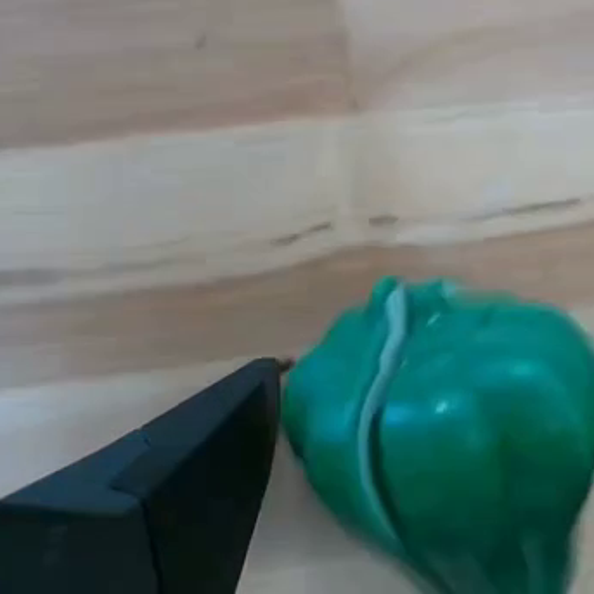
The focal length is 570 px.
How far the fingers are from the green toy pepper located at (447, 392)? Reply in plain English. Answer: From the fingertips, the distance to the green toy pepper located at (447, 392) comes to 3 cm.
